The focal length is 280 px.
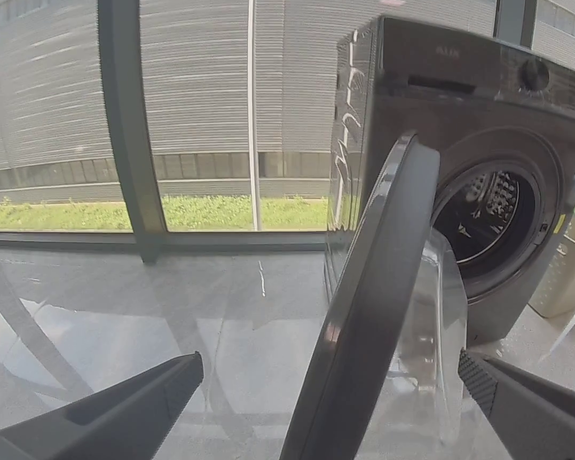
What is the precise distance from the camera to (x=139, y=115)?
95.4 cm

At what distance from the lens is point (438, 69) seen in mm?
330

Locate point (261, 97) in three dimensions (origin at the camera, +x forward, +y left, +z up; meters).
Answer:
(0.960, 0.104, 0.483)

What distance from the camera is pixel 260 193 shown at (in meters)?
1.164

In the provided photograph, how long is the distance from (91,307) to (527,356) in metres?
1.546

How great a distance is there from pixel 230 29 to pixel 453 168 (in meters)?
0.874

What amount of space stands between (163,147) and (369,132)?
92.6 cm

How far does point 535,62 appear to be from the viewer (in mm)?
308

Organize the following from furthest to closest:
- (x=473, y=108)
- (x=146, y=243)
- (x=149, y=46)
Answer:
(x=146, y=243), (x=149, y=46), (x=473, y=108)

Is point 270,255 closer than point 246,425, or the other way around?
point 246,425

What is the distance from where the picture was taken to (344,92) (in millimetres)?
574

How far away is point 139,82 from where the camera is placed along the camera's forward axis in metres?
0.908

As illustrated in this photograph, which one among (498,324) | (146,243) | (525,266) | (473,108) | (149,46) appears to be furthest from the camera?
(146,243)

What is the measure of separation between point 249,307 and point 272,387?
0.313 metres

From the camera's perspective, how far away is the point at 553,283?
28.35 inches

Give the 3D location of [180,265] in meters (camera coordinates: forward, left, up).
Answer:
(1.154, 0.457, -0.151)

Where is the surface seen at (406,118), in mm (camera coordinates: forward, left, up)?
(381, -180, 172)

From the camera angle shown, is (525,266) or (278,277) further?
(278,277)

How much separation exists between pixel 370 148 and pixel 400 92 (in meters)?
0.097

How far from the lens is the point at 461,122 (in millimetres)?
378

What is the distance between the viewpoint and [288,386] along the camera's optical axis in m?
0.699

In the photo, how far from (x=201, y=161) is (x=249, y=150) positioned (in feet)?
0.670

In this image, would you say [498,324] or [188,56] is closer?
[498,324]
